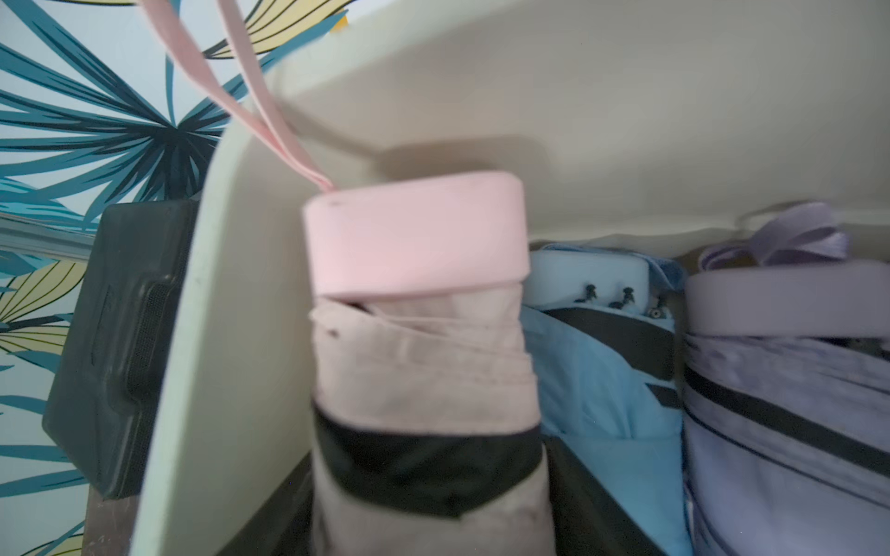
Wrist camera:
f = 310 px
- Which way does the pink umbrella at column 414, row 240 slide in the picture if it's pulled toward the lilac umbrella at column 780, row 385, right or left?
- right
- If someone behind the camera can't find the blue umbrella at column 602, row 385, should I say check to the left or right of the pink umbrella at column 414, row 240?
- right
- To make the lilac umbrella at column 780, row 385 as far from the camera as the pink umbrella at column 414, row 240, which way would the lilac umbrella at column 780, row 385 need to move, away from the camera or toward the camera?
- toward the camera
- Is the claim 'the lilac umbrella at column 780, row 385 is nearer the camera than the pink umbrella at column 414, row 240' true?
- no
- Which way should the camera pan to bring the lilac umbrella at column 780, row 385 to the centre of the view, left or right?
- right
